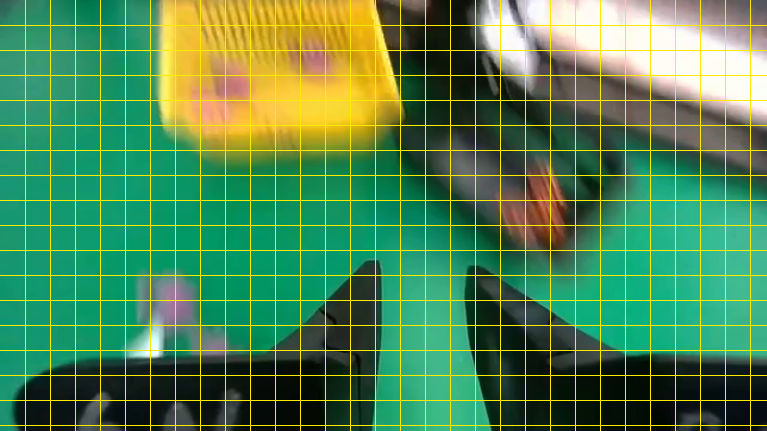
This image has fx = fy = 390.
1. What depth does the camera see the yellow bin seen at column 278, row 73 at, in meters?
0.318 m
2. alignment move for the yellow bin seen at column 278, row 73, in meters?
left: 0.099 m, up: 0.053 m
